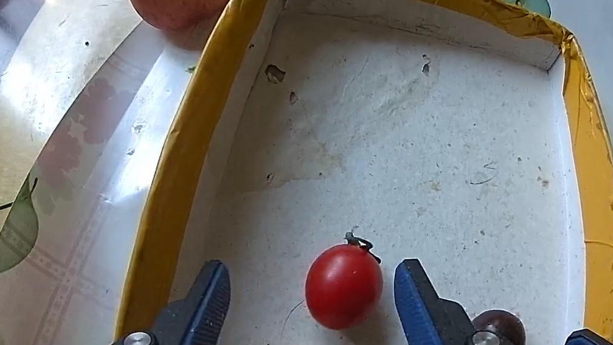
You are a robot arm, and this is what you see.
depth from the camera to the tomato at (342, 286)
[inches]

5.2in.

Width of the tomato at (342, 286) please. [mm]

34mm.

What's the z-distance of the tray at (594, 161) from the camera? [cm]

15.0cm.

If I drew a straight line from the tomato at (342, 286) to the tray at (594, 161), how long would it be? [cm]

14.1cm.

